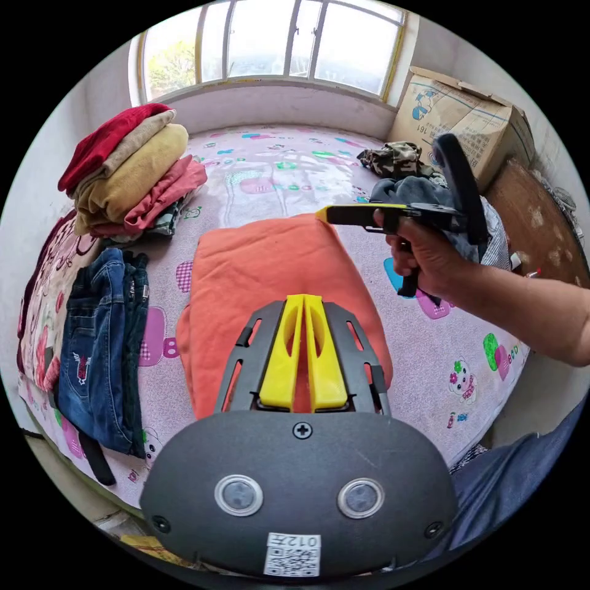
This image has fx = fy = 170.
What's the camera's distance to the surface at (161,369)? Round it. 0.27 meters.
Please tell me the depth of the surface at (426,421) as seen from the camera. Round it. 0.26 meters.
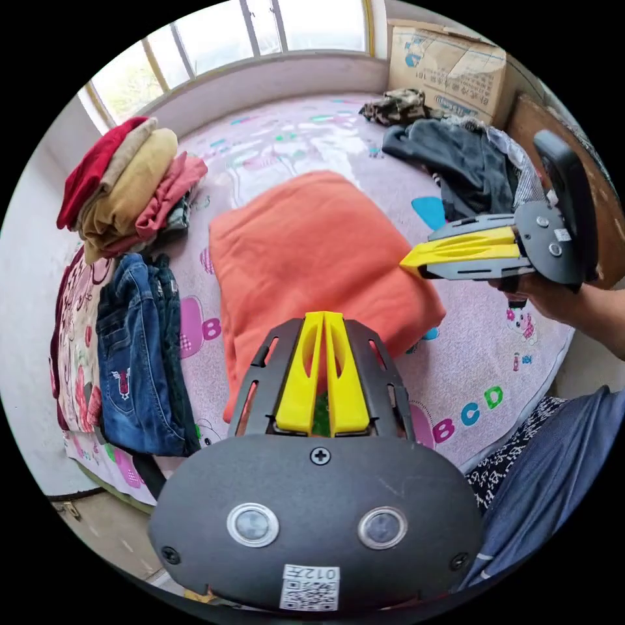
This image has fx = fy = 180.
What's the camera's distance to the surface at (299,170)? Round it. 0.45 meters.
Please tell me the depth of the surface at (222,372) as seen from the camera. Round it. 0.31 meters.
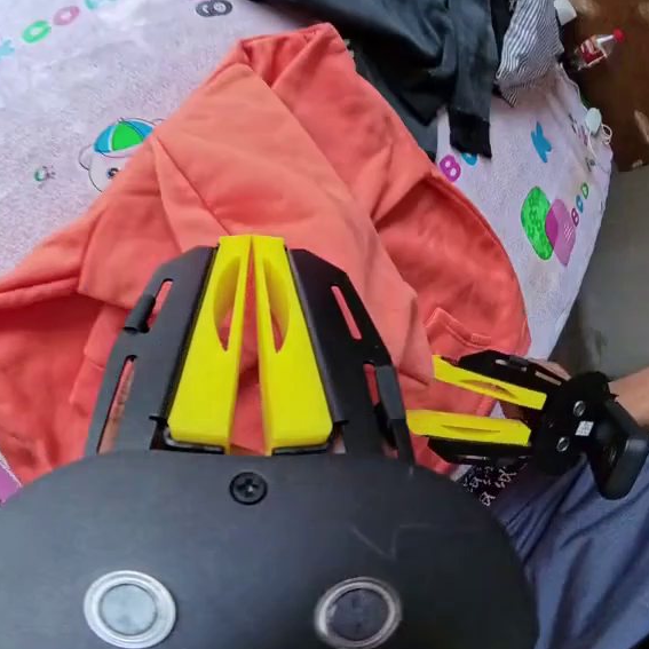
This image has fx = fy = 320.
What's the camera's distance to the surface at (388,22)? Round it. 0.34 meters.
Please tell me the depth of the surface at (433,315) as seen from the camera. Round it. 0.47 meters.
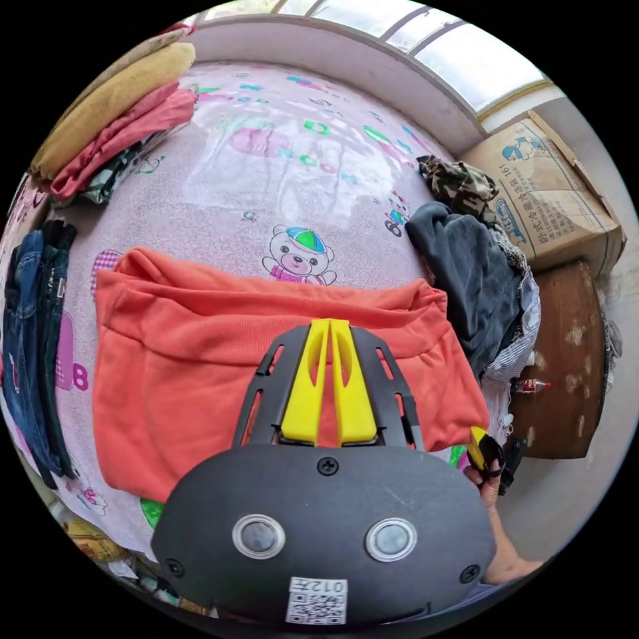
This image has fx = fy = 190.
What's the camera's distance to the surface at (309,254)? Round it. 0.32 meters.
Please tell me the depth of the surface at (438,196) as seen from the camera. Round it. 0.55 meters.
